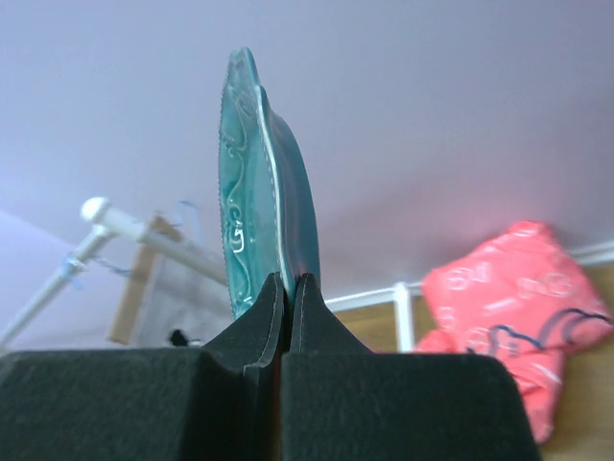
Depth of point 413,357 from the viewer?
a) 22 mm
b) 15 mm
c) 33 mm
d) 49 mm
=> c
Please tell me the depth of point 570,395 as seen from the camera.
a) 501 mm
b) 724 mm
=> a
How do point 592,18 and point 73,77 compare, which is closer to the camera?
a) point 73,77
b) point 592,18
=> b
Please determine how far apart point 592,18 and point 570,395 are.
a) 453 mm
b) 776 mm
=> a
